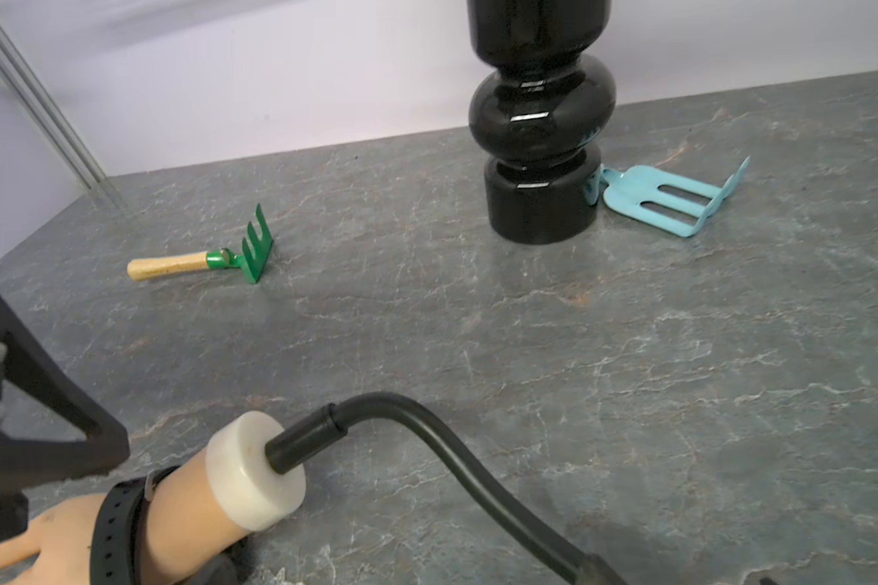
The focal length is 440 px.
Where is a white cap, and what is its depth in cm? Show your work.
Pixel: (260, 496)
Edge pixels: (226, 425), (283, 517)
Span in pixels = sqrt((283 - 226)^2 + (517 - 425)^2) = 108 px
Physical span: about 4.5 cm
Distance = focal length * physical span / span in pixels = 440 * 4.5 / 108 = 18.3 cm
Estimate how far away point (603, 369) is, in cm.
26.7
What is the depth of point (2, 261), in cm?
62.1
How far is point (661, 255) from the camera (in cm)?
31.9
